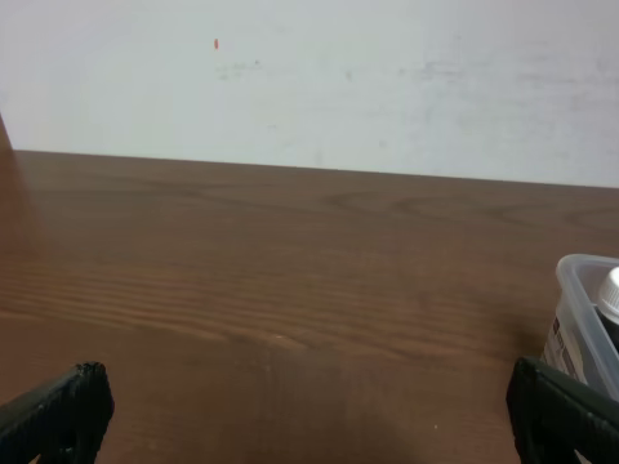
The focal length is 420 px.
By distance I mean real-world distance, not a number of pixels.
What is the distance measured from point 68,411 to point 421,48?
55.1 cm

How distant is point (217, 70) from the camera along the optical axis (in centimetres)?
56.6

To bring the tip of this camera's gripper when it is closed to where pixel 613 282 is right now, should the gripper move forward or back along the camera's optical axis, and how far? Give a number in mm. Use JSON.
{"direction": "forward", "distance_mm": 133}

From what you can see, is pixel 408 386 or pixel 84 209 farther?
pixel 84 209

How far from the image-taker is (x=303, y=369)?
306 millimetres

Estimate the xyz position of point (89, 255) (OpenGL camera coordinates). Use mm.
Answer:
(-223, -24, -419)

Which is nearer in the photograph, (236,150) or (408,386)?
(408,386)

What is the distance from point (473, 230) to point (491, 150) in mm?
161

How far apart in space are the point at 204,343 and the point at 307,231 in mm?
188

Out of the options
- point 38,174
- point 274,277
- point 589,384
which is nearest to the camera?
point 589,384

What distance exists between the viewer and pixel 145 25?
0.547 m

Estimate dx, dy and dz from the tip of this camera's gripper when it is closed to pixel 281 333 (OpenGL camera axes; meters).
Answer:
(-0.020, -0.047, -0.240)

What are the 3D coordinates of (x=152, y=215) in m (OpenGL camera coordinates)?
(-0.185, 0.019, -0.492)

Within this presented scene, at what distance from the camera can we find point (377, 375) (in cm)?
30.3

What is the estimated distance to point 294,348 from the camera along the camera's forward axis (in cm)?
32.2

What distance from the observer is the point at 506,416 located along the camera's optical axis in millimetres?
277

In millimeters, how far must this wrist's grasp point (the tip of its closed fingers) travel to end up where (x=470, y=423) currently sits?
226

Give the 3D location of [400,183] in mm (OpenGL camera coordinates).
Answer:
(125, 67, -583)

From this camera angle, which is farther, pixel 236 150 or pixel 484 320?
pixel 236 150

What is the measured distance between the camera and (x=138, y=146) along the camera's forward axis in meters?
0.638

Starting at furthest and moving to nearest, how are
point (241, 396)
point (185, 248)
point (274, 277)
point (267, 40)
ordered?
point (267, 40) > point (185, 248) > point (274, 277) > point (241, 396)

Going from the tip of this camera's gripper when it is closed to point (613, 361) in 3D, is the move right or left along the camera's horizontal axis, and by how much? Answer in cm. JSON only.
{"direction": "right", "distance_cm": 14.9}

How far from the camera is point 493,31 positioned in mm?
507

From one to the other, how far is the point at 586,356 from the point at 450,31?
1.396ft

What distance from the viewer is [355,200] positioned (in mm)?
537

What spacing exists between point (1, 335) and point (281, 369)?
22.4 cm

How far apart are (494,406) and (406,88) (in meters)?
0.408
